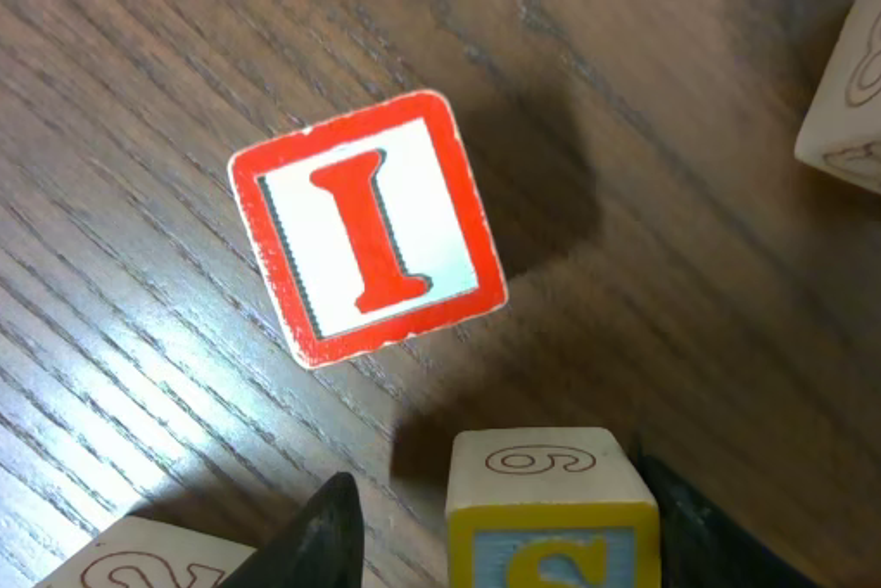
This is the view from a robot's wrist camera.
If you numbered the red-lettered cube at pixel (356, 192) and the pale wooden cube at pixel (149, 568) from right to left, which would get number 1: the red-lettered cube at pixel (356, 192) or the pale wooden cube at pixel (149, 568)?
The red-lettered cube.
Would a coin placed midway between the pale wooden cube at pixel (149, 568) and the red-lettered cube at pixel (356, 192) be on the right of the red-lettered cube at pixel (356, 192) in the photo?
No.
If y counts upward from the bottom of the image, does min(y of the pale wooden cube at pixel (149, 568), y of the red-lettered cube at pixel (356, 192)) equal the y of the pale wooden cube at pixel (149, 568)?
Yes.
